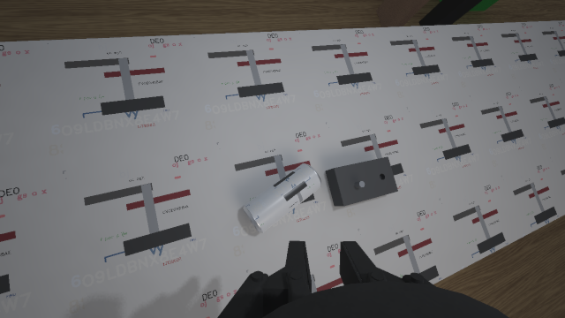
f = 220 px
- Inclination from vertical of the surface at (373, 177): 90 deg
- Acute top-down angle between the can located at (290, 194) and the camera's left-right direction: 36 deg
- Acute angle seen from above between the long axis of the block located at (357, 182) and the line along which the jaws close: 13 deg
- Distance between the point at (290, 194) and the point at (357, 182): 131 millimeters
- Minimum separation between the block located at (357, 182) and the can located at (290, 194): 32 millimeters
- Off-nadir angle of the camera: 19 deg
